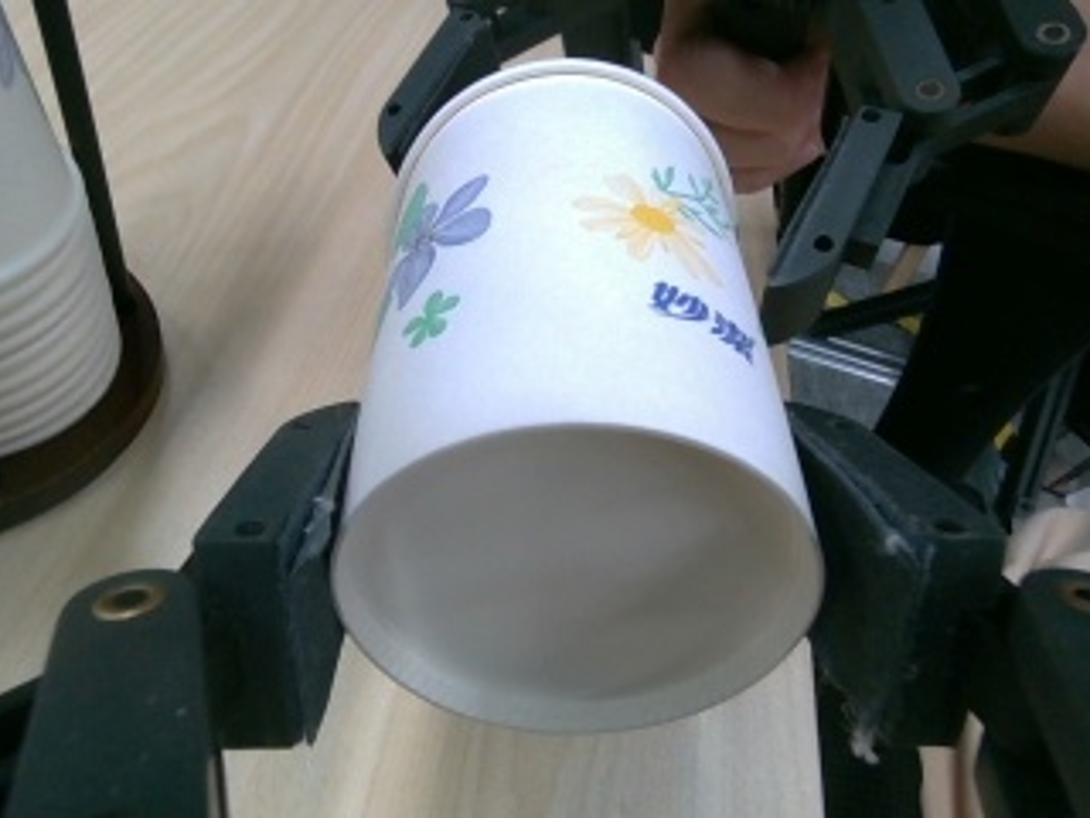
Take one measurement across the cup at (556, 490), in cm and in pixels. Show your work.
Physical size ≈ 8.6 cm
Opposite edges: (460, 97), (615, 726)
Size in the image = √((615 - 460)² + (726 - 97)²) = 648 px
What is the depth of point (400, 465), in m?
0.068
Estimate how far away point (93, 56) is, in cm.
31.3
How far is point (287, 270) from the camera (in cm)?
25.8
